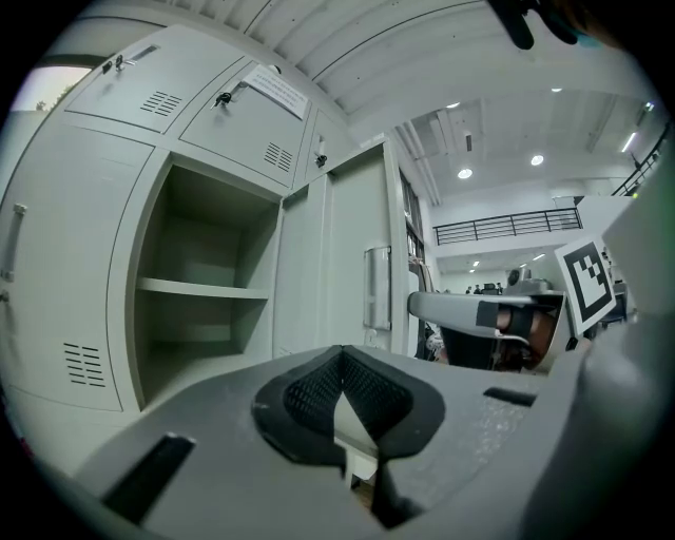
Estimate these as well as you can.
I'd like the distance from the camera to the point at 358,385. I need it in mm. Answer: ~81 millimeters.
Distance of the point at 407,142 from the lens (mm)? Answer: ~3571 millimeters.
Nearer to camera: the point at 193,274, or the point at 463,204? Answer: The point at 193,274.
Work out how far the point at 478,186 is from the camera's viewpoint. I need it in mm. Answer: ~4345 millimeters.
